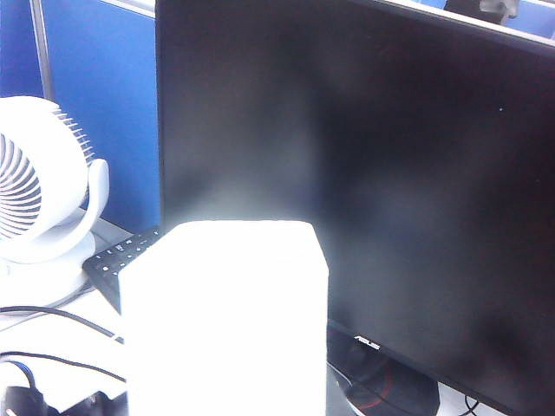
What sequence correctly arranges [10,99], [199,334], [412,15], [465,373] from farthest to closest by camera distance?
[10,99] → [465,373] → [412,15] → [199,334]

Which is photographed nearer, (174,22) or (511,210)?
(511,210)

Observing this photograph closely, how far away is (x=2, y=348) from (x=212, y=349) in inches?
25.91

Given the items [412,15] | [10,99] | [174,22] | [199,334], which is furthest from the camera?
[10,99]

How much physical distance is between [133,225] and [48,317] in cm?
25.4

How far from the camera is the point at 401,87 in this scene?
1.027 feet

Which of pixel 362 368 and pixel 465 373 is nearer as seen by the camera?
pixel 465 373

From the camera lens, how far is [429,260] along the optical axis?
1.257 ft

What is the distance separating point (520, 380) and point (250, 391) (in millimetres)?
444

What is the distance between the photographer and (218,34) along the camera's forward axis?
363mm

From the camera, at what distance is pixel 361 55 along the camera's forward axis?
0.315 meters

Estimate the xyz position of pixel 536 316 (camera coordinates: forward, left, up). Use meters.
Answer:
(0.363, -0.233, -0.101)

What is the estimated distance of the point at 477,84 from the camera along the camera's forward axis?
288 mm

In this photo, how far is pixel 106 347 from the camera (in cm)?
56.1

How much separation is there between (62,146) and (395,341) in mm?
513

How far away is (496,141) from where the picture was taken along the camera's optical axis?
302 millimetres

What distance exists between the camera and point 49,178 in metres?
0.528

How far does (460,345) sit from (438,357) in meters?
0.035

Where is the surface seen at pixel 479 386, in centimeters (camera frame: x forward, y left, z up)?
(43.9, -21.9, -20.0)

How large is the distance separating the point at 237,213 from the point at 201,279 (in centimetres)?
40.2

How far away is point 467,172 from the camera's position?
324 mm

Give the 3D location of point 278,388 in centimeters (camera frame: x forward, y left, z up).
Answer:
(7.5, 0.1, -3.4)

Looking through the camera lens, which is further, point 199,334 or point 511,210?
point 511,210
